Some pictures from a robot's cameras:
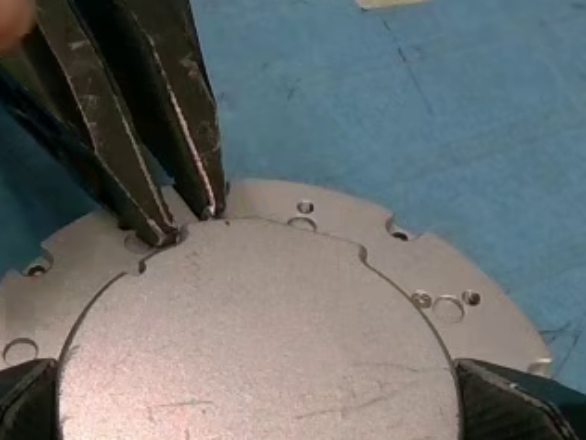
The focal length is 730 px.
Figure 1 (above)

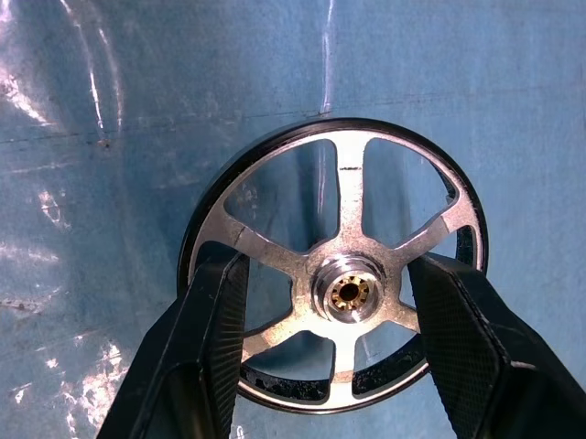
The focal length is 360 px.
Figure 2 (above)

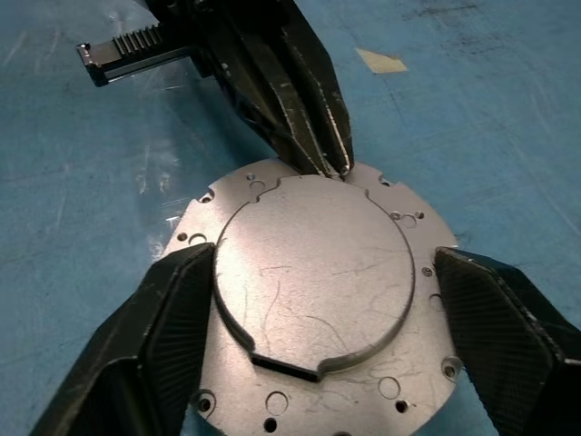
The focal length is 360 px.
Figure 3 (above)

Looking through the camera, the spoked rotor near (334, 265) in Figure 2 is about nine centimetres away.
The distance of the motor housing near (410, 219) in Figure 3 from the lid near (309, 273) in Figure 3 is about four centimetres.
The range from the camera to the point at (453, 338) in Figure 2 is seven centimetres.
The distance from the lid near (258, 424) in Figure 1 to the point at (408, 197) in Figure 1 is eleven centimetres.
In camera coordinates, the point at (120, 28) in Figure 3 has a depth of twenty-three centimetres.
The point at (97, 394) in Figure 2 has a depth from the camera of ten centimetres.
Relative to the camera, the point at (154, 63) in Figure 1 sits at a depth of twelve centimetres.
